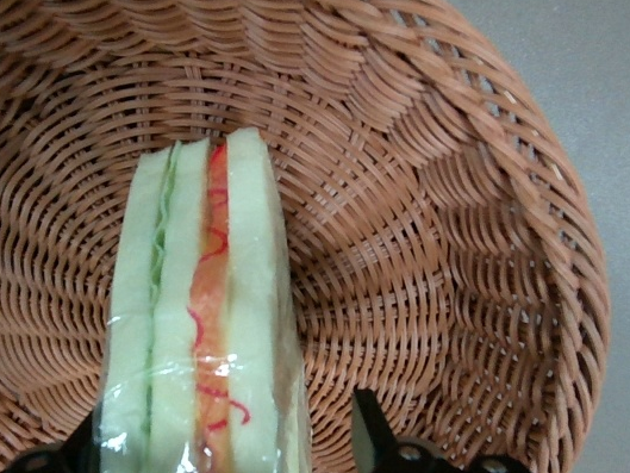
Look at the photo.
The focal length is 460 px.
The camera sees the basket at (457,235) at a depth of 6.8 inches.
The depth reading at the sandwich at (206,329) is 4.8 inches.
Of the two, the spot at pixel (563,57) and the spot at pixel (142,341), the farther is the spot at pixel (563,57).
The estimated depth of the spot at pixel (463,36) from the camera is 4.6 inches.
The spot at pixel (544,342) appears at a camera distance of 5.9 inches.
